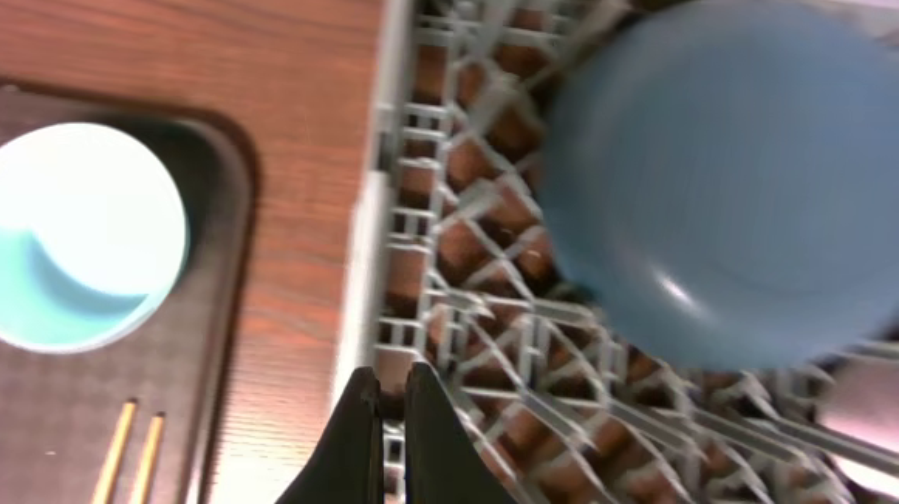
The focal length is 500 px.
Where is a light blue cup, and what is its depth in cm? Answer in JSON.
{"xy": [65, 231], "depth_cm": 30.3}
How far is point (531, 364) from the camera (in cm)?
30.7
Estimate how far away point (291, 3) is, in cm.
33.7
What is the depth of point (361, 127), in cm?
33.0
